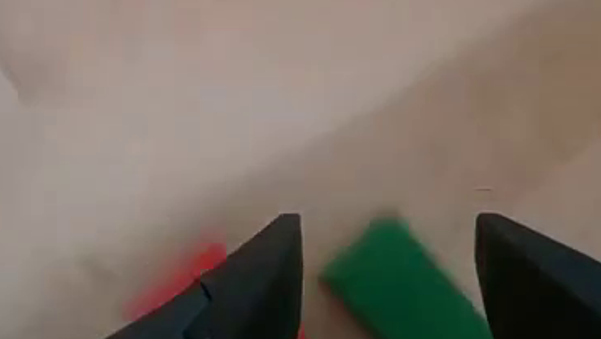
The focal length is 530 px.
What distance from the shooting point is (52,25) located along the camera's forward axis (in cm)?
13.9

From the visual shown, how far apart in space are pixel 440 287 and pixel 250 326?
0.090 meters

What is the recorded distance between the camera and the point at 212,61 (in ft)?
0.479

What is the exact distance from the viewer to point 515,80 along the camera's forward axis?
0.162 metres

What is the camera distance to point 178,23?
0.476 ft

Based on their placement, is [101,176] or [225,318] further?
[101,176]

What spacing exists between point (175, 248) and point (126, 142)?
30 mm

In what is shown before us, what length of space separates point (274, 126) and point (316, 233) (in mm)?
32

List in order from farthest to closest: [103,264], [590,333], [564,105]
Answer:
[564,105] → [103,264] → [590,333]

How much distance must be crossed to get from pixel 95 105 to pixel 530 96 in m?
0.128

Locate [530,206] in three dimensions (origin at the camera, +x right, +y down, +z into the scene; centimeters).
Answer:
(7.1, 1.1, 15.9)

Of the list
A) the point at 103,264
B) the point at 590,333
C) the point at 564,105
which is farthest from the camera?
the point at 564,105

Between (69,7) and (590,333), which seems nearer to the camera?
(590,333)

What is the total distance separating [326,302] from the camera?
0.146 meters

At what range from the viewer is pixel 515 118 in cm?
16.1

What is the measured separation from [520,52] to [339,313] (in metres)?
0.098

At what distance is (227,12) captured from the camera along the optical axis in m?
0.148

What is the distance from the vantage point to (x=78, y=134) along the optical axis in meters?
0.138

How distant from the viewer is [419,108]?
0.155 meters

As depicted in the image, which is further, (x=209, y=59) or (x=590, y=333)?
(x=209, y=59)

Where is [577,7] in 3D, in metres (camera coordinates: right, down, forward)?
(0.092, -0.054, 0.168)

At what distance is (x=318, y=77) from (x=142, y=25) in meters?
0.050

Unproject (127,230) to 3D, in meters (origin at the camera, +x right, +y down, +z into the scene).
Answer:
(-0.044, 0.016, 0.139)
